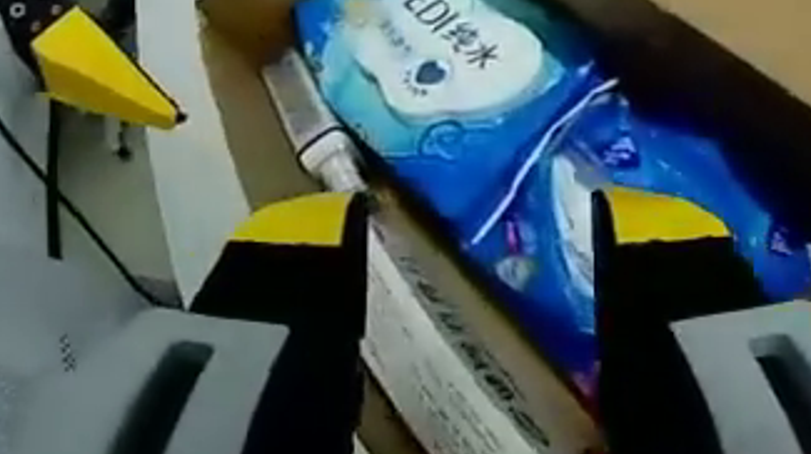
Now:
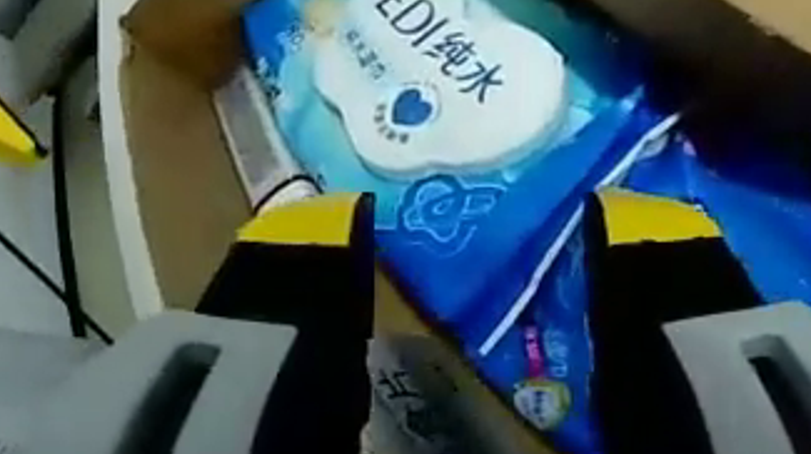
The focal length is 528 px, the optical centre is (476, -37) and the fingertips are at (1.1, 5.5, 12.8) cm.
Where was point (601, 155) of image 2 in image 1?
[563, 103]
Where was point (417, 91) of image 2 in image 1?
[435, 62]
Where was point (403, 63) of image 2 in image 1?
[424, 44]
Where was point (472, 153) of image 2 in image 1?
[473, 104]
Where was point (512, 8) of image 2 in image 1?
[507, 8]
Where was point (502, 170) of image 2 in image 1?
[494, 116]
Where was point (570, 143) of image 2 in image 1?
[543, 96]
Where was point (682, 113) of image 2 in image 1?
[621, 77]
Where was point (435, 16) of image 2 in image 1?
[449, 11]
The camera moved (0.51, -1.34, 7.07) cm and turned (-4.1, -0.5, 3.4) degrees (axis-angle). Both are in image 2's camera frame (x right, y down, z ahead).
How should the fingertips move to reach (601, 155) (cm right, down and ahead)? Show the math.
Match in image 1: (563, 103)
Lens distortion: small
Corrected for the turn = (563, 103) rotated by (4.1, 0.5, -3.4) degrees = (573, 58)
Disparity in y = 58 - 155 = -97 px
Pixels from centre = 58 - (-37) = 95 px
Depth = (focal length * move down - pixels from centre * move ahead) / disparity = (528 * (-1.34) - 95 * 7.07) / (-97) = (-707.52 - 671.65) / (-97) = -1379.17 / (-97) = 14.2 cm
Right of the camera: about 3.6 cm
Down from the camera: about 5.5 cm
From the fingertips = (right, down, depth) - fingertips = (3.6, 5.5, 14.2) - (1.1, 5.5, 12.8) = (2.5, 0.0, 1.4) cm
Between the fingers? maybe
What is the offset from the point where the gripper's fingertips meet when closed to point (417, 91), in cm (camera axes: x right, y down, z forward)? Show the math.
Match in image 1: (435, 62)
Lens distortion: small
Corrected for the turn = (435, 62) rotated by (4.1, 0.5, -3.4) degrees = (445, 25)
Disparity in y = 25 - 91 = -66 px
Pixels from centre = 25 - (-37) = 62 px
Depth = (focal length * move down - pixels from centre * move ahead) / disparity = (528 * (-1.34) - 62 * 7.07) / (-66) = (-707.52 - 438.34) / (-66) = -1145.86 / (-66) = 17.4 cm
Right of the camera = (x - centre x) * depth / focal length = (417 - 476) * 17.4 / 528 = -1.9 cm
Down from the camera = (y - centre y) * depth / focal length = (91 - (-37)) * 17.4 / 528 = 4.2 cm
From the fingertips = (right, down, depth) - fingertips = (-1.9, 4.2, 17.4) - (1.1, 5.5, 12.8) = (-3.0, -1.3, 4.6) cm
Between the fingers? no
